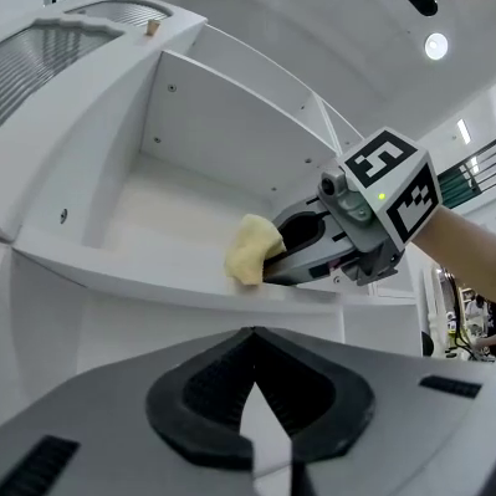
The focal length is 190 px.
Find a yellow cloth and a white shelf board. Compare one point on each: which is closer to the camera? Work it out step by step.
Yellow cloth: pixel (259, 240), depth ≈ 15.9 cm
White shelf board: pixel (214, 128), depth ≈ 33.6 cm
Compare the depths: 15.9 < 33.6
Answer: yellow cloth
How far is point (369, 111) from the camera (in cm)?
303.6
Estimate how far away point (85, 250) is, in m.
0.098
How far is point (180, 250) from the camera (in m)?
0.369
